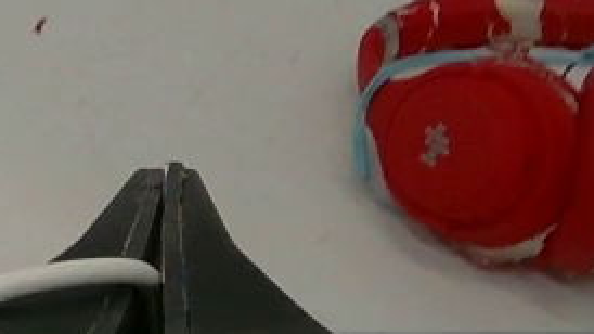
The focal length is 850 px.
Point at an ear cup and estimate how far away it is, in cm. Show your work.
Position in the image: (471, 137)
Edge pixels: (378, 159), (575, 159)
Apparent span = 575 − 378 = 197 px
Actual span ≈ 8.1 cm
Distance = focal length × actual span / apparent span = 850 × 8.1 / 197 = 34.9 cm
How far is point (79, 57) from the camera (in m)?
0.513
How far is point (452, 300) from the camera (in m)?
0.347
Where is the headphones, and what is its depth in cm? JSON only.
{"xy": [549, 122], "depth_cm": 31.8}
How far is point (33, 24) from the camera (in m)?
0.548
